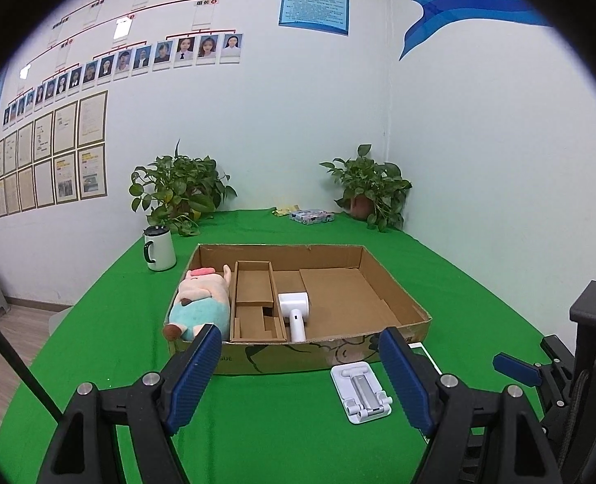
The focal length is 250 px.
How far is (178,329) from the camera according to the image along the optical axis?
28.6 centimetres

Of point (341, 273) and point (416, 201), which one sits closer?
point (341, 273)

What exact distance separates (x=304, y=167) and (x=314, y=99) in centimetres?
37.3

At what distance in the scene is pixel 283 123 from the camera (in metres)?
1.169

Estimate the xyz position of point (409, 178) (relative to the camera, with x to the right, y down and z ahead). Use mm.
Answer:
(533, -314, 1102)

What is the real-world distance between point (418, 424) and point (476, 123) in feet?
3.138

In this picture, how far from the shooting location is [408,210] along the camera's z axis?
1.116 m

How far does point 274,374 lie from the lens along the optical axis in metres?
0.340

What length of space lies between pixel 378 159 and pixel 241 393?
1328mm

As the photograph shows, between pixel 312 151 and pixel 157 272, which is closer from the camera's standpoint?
pixel 157 272

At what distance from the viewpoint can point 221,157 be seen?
3.835 feet

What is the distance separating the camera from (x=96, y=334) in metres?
0.351

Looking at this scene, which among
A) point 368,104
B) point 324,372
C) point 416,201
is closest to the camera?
point 324,372

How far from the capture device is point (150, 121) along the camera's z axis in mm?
1020

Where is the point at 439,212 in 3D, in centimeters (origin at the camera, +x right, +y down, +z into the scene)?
(57.2, -12.5, 90.0)

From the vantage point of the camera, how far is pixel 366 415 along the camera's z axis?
0.844ft

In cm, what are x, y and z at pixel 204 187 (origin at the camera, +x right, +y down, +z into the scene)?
(-40.4, -23.8, 102.0)

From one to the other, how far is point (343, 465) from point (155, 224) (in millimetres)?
1038

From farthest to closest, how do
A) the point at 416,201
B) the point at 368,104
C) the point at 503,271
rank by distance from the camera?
the point at 368,104 > the point at 416,201 > the point at 503,271

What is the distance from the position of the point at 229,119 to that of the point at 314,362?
45.73 inches

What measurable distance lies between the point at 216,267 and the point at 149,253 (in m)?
0.194

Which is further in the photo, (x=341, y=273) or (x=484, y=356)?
(x=341, y=273)

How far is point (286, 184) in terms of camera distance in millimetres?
1286
